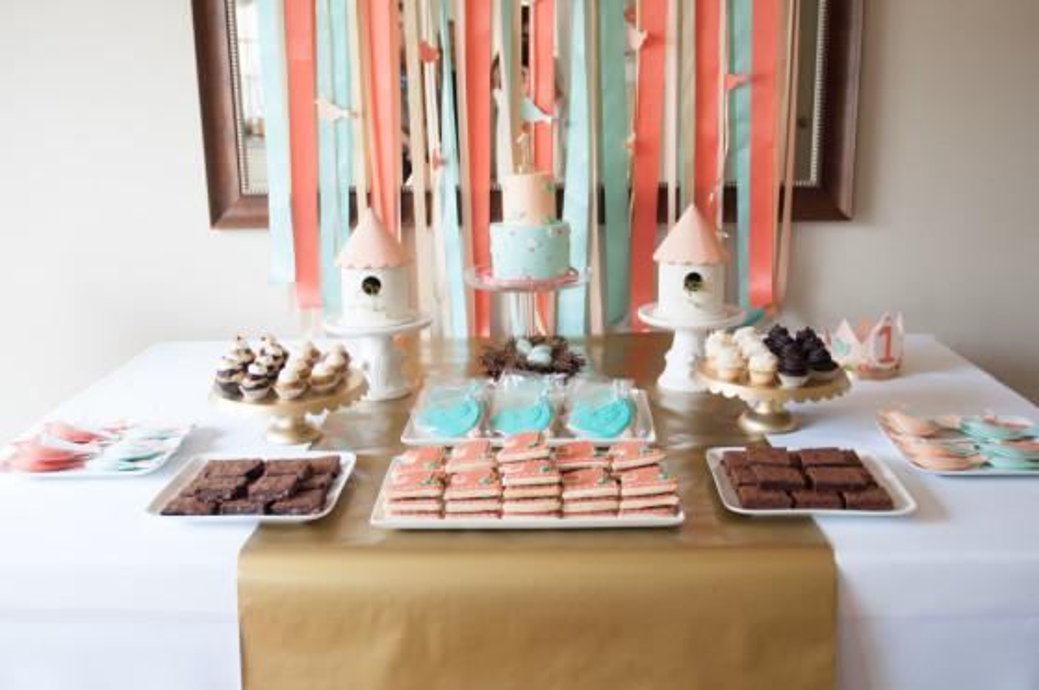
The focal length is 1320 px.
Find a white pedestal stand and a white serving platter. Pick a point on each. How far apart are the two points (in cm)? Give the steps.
White pedestal stand: at (687, 344), depth ~ 229.7 cm
White serving platter: at (509, 523), depth ~ 179.9 cm
Offset in the image plane ~ 39.4 cm
Depth offset = 229.7 - 179.9 = 49.8 cm
Total distance = sqrt(offset in the image plane**2 + depth offset**2) = sqrt(39.4**2 + 49.8**2) = 63.5 cm
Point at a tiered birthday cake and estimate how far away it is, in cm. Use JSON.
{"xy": [529, 230], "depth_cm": 225.7}
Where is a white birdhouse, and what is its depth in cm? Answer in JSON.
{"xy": [691, 269], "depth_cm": 223.1}
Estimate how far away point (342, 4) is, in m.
2.54
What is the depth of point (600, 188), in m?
2.64
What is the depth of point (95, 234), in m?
2.70
